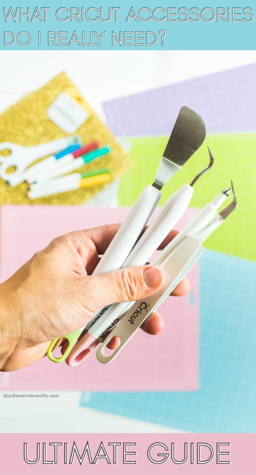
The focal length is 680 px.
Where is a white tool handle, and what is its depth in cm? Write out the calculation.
Location: (144, 252)
Opposite edges: (94, 337), (185, 184)
Size in pixels = sqrt((185 - 94)^2 + (337 - 184)^2) = 178 px
Real size ≈ 11.8 cm
Depth = focal length * real size / size in pixels = 680 * 11.8 / 178 = 45.1 cm
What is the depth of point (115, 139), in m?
0.674
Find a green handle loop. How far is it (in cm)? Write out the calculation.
Location: (71, 346)
Opposite edges: (50, 359), (80, 330)
Size in pixels = sqrt((80 - 50)^2 + (359 - 330)^2) = 42 px
Real size ≈ 2.9 cm
Depth = focal length * real size / size in pixels = 680 * 2.9 / 42 = 47.0 cm
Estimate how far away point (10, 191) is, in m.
0.655
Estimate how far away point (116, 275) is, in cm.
45.1
